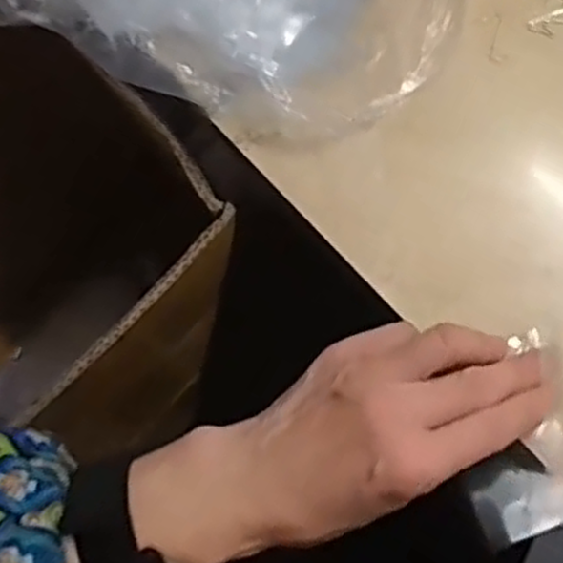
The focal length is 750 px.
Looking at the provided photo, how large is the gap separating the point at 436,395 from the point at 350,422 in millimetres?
38

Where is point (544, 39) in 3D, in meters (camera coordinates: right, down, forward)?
(0.154, -0.141, 0.410)

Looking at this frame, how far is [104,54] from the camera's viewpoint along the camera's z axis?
0.456 metres

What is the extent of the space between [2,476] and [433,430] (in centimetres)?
17.3

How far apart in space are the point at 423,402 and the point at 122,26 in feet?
0.905

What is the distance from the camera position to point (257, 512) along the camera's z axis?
34.0 cm

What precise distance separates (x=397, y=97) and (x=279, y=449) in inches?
7.83

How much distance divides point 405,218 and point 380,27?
120mm

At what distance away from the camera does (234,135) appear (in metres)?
0.428

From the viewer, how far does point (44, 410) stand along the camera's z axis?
17.49 inches

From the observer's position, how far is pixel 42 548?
0.330m

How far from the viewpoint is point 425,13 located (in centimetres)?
42.5

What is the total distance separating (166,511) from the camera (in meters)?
0.341

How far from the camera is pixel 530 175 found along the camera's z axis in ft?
1.270

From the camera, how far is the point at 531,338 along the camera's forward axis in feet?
1.171

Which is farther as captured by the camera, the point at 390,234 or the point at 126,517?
the point at 390,234

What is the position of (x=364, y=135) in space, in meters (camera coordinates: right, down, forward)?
(0.046, -0.082, 0.415)

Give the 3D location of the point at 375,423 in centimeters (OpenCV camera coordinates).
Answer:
(4.0, 5.7, 32.1)

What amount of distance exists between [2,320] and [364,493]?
0.725m
